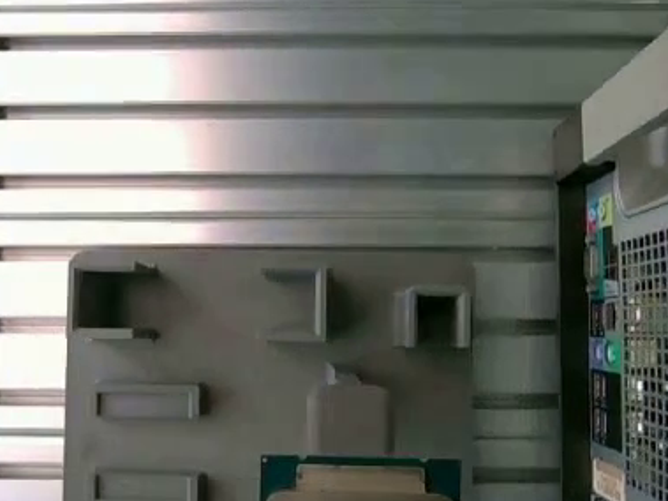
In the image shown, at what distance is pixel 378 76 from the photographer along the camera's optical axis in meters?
0.395

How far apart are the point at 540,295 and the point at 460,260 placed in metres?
0.048

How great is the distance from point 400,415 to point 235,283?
0.371 feet

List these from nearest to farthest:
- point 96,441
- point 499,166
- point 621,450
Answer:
point 621,450, point 96,441, point 499,166

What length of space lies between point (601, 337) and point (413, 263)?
0.102 meters

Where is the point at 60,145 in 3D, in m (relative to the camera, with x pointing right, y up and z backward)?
(-0.153, 0.059, -0.391)

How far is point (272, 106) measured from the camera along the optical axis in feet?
1.293

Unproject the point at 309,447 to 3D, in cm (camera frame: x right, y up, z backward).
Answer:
(-0.8, -6.6, -23.2)

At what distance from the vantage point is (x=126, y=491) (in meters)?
0.352

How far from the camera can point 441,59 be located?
1.300ft

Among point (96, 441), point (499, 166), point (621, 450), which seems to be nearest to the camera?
point (621, 450)

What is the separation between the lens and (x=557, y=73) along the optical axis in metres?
0.395

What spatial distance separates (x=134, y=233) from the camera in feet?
1.266

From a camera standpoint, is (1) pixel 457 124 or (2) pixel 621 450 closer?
(2) pixel 621 450

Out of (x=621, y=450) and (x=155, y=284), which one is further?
(x=155, y=284)

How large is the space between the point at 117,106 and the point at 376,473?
0.300m

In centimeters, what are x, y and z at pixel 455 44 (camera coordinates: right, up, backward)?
(6.8, 11.4, -39.7)

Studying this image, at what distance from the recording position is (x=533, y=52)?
1.302ft

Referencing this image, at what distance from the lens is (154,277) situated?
0.377 meters

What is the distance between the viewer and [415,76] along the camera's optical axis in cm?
39.5

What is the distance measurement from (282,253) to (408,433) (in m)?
0.117

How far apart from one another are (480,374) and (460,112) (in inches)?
5.73
